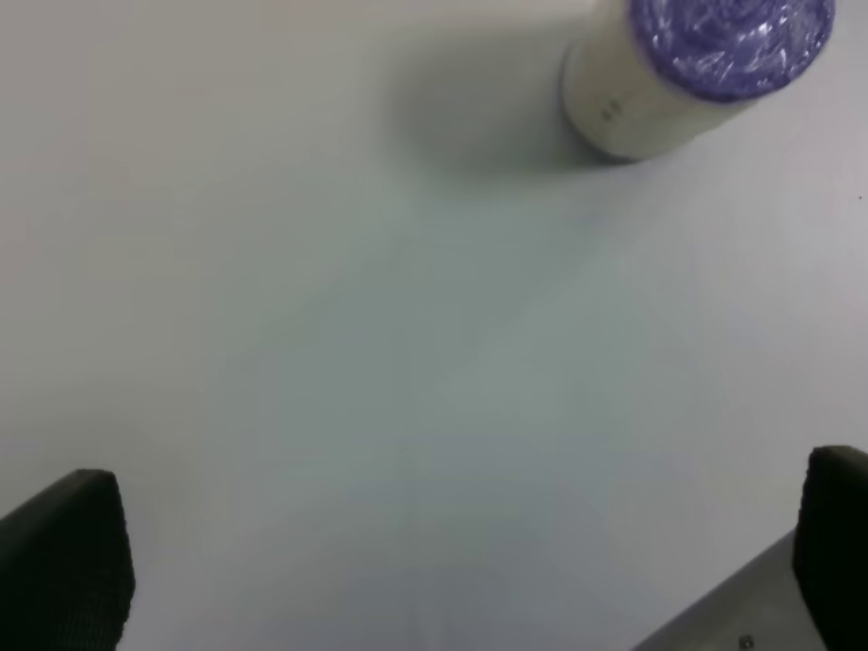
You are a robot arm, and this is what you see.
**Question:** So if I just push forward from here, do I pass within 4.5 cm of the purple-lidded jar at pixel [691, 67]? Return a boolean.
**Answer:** False

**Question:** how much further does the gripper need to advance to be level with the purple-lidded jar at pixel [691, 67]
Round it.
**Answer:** ~16 cm

